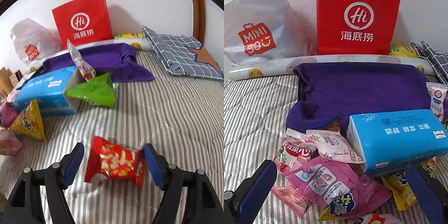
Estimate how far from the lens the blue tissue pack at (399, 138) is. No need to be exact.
Somewhere near 19cm.
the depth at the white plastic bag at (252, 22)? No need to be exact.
Maybe 30cm.
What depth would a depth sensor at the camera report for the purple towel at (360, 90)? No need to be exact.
The depth is 36cm.
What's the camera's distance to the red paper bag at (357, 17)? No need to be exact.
About 38cm.
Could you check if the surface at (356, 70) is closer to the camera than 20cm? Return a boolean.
False
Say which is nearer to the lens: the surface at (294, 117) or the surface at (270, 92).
Closer: the surface at (294, 117)
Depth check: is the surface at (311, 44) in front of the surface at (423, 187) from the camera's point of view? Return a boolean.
False
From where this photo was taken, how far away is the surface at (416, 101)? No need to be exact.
Looks like 34cm.
